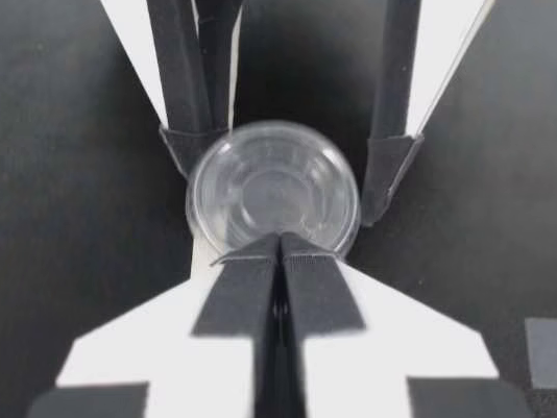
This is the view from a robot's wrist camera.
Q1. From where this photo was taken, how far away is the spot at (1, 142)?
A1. I'd estimate 20.8 centimetres.

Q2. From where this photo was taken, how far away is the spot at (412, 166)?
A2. I'd estimate 21.6 centimetres.

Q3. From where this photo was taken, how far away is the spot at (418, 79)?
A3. I'd estimate 14.1 centimetres.

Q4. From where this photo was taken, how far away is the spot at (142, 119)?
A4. I'd estimate 21.5 centimetres.

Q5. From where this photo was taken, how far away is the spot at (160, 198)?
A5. I'd estimate 20.4 centimetres.

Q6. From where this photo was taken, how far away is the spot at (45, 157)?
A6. I'd estimate 20.7 centimetres.

